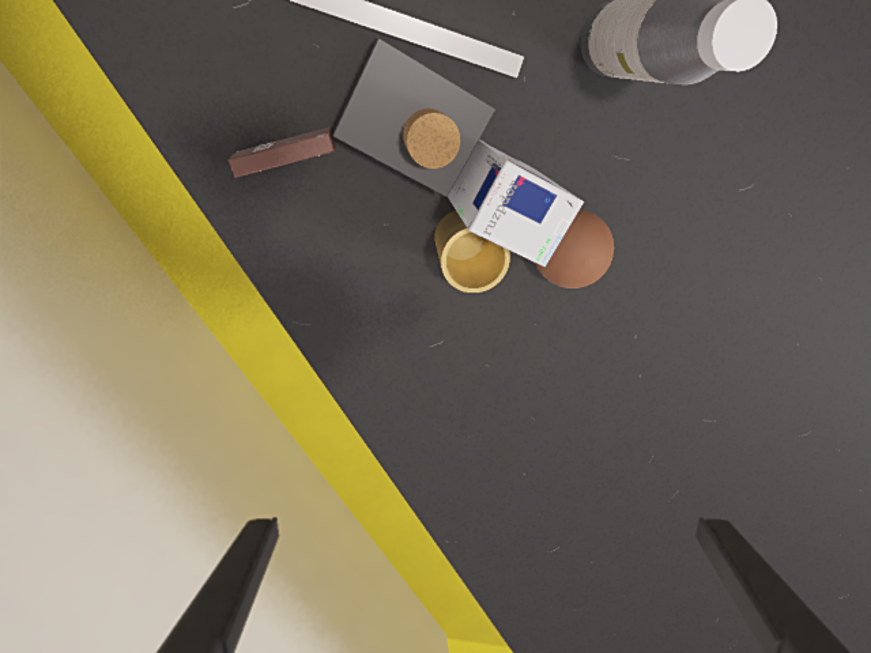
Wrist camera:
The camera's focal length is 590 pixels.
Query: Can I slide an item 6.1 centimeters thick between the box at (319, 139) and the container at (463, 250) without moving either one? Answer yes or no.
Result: Yes
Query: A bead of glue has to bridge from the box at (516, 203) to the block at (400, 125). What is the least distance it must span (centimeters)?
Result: 0.4
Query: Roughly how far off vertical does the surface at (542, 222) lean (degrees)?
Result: 90
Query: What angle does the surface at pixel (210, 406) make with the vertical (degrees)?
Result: 0
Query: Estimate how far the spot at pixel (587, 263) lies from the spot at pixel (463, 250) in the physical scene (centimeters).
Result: 9.3
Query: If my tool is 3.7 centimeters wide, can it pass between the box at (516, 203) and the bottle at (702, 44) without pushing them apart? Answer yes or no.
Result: Yes
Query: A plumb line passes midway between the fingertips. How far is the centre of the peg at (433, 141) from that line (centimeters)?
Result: 5.6
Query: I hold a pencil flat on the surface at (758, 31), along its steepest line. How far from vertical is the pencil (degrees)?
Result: 90
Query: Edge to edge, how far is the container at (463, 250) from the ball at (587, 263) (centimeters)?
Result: 2.6
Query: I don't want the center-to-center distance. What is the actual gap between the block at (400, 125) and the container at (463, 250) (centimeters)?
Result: 2.1
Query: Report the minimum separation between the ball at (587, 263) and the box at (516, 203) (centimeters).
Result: 1.8
